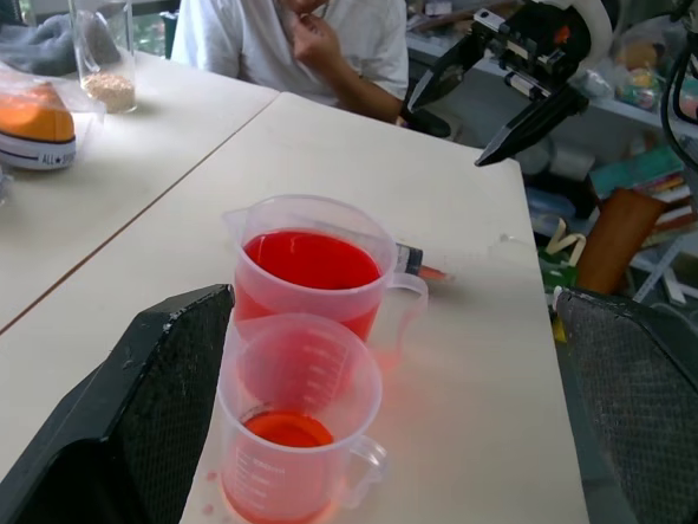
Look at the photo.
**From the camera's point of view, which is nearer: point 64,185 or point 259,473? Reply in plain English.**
Between point 259,473 and point 64,185, the nearer to the camera turns out to be point 259,473.

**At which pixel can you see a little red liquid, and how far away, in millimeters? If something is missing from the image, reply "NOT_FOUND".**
287,429, 261 millimeters

